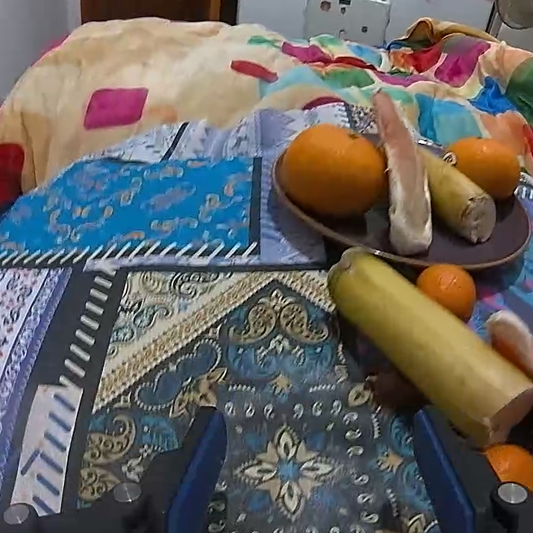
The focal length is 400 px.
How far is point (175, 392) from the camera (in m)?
0.169
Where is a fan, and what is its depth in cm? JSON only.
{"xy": [531, 4], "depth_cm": 119.0}
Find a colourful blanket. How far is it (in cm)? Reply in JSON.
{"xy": [119, 80], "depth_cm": 48.1}
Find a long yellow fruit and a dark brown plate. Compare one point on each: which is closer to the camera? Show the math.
Long yellow fruit: pixel (480, 391), depth ≈ 13.8 cm
Dark brown plate: pixel (368, 229), depth ≈ 25.3 cm
Compare the depths: 13.8 < 25.3
Answer: long yellow fruit
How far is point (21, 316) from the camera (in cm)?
18.2
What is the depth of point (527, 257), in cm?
27.4
